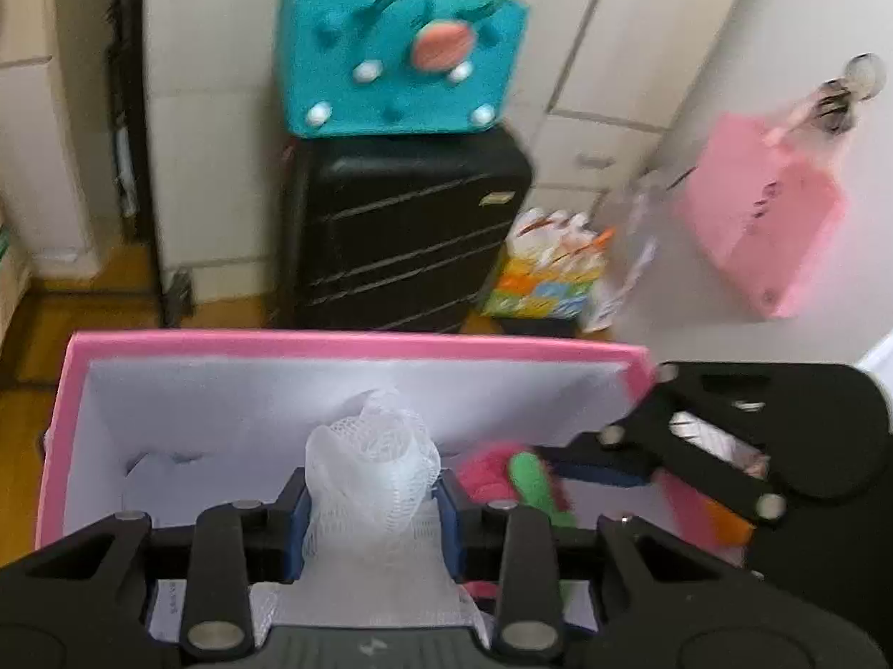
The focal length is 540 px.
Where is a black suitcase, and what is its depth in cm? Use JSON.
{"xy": [393, 230], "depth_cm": 72.7}
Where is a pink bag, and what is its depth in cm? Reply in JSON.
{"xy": [763, 204], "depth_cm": 71.0}
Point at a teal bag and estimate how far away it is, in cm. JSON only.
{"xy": [393, 49], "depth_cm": 54.9}
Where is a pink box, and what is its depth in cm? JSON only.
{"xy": [187, 394], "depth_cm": 17.3}
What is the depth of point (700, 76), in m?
0.852
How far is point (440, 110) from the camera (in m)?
0.645
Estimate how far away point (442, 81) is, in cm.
60.5
